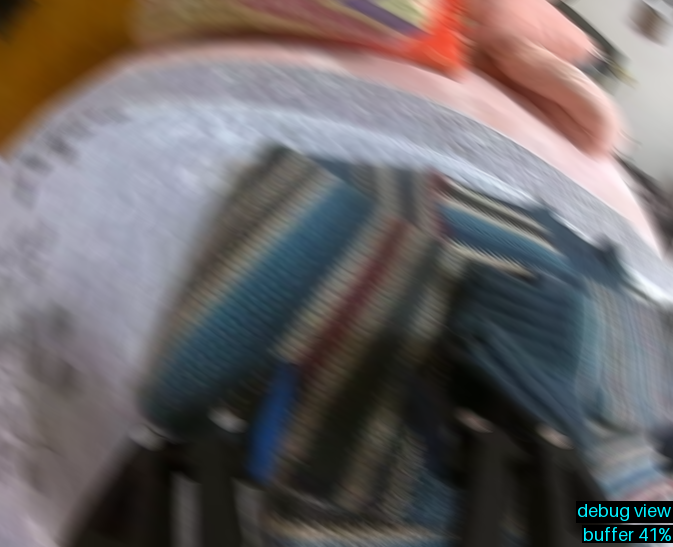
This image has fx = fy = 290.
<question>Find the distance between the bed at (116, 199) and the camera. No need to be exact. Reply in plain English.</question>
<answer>I'd say 15 centimeters.</answer>
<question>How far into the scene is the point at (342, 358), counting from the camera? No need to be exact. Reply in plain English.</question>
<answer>That's 12 centimeters.</answer>
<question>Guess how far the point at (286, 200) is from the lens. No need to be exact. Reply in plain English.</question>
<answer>15 centimeters, roughly.</answer>
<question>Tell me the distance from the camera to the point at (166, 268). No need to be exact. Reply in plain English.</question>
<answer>It's roughly 14 centimeters from the lens.</answer>
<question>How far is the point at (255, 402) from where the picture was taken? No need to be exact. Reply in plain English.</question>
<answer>Looks like 8 centimeters.</answer>
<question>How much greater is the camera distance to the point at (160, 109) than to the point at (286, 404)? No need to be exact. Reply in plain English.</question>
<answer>Approximately 11 centimeters.</answer>
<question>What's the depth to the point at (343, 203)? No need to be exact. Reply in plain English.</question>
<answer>Looks like 16 centimeters.</answer>
